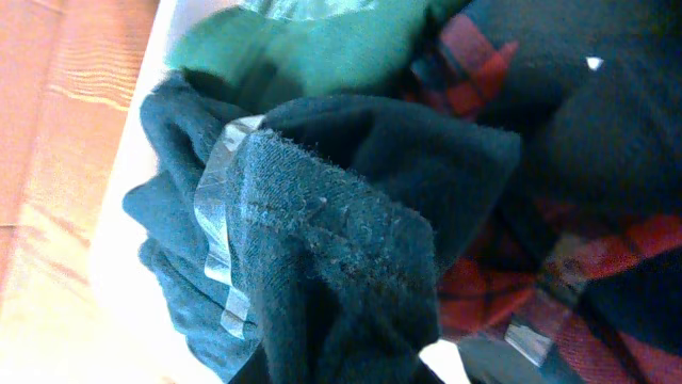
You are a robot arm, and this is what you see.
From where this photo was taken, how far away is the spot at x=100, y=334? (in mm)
434 millimeters
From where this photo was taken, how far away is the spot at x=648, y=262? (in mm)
96 millimeters
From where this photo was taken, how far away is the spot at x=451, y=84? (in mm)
129 millimeters
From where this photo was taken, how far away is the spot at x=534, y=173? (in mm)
105 millimeters
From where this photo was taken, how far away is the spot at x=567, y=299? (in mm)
106 millimeters
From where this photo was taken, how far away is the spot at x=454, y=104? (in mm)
127 millimeters
